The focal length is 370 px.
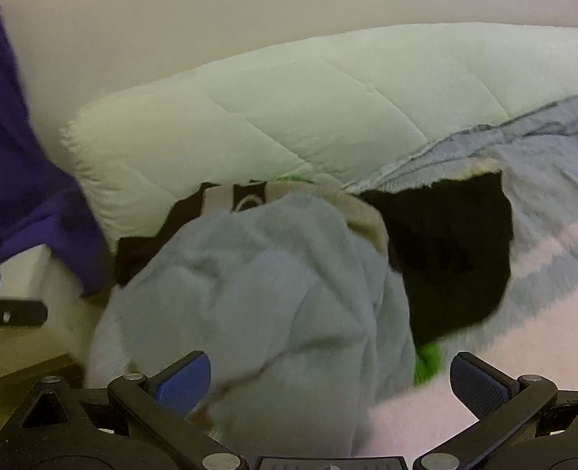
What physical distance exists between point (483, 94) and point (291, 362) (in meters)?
0.588

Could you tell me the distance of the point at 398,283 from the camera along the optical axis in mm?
382

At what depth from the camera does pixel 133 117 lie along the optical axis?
560 millimetres

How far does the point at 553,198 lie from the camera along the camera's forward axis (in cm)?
48.2

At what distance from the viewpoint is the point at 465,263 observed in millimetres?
419

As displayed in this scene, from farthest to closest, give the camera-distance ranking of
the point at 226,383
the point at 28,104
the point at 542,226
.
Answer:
the point at 28,104, the point at 542,226, the point at 226,383

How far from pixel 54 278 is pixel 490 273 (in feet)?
2.295

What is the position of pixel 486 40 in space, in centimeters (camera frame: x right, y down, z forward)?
(35.1, -36.6, 54.2)

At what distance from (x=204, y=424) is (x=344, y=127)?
1.585ft

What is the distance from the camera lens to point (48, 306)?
52.8 centimetres

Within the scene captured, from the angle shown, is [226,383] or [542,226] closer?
[226,383]

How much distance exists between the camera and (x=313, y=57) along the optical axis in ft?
1.848

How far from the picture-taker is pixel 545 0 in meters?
0.547

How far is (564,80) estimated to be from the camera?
56.9 cm

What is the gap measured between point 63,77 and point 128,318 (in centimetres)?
49.4

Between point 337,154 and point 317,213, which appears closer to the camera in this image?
point 317,213

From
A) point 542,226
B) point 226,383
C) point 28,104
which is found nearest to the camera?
point 226,383

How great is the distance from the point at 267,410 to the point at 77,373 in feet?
1.609

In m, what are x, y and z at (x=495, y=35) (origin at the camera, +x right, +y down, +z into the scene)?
(0.370, -0.381, 0.538)

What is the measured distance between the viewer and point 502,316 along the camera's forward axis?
0.384 meters

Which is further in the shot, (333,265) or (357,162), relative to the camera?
(357,162)

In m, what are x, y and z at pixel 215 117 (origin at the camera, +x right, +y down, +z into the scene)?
(-0.121, -0.191, 0.572)
